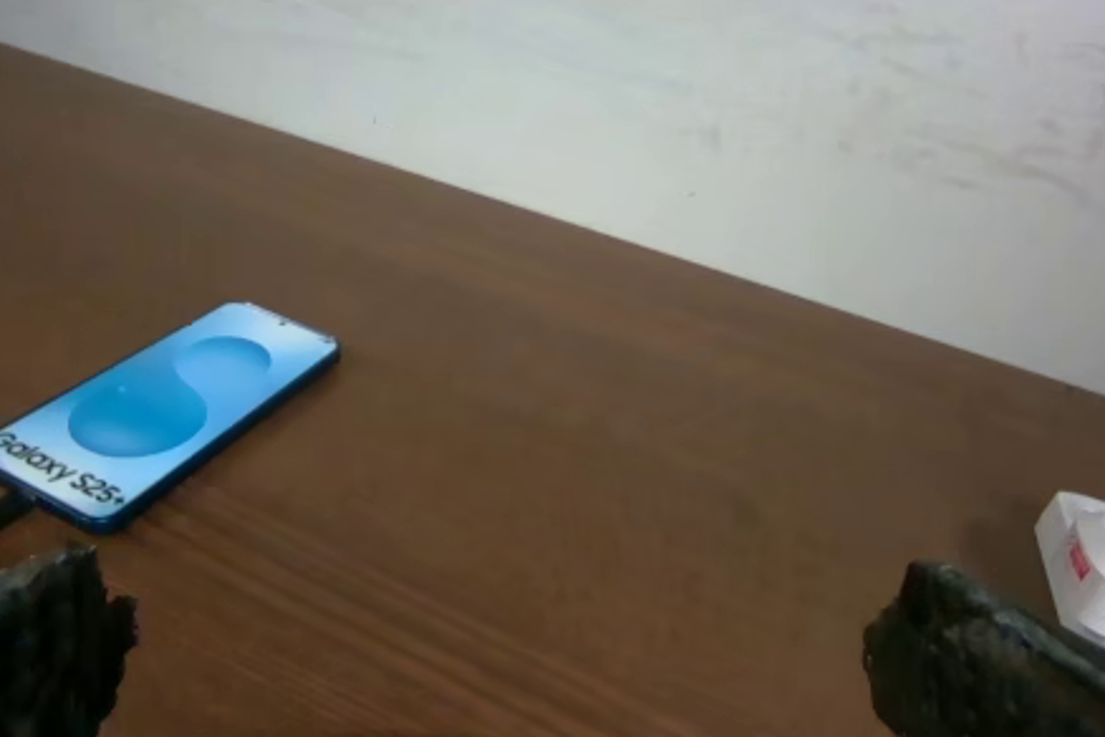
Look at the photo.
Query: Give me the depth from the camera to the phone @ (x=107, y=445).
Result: Looks like 34.1 centimeters.
